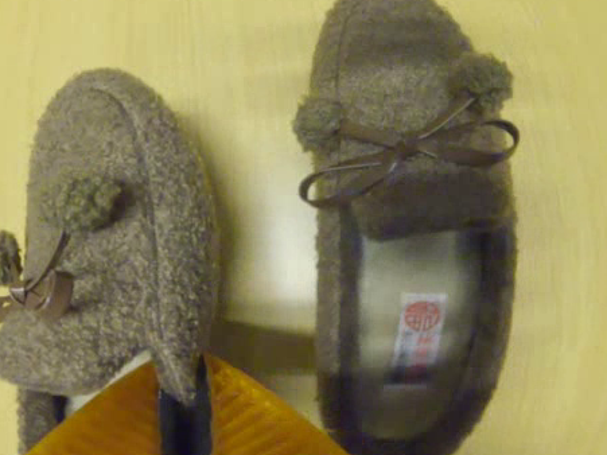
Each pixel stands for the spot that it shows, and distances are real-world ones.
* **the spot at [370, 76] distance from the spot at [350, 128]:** 25 mm
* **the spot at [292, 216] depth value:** 216 mm
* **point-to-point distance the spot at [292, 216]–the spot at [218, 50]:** 119 mm
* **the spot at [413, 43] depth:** 150 mm
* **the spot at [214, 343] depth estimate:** 214 mm
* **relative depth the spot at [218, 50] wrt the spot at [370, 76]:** 77 mm
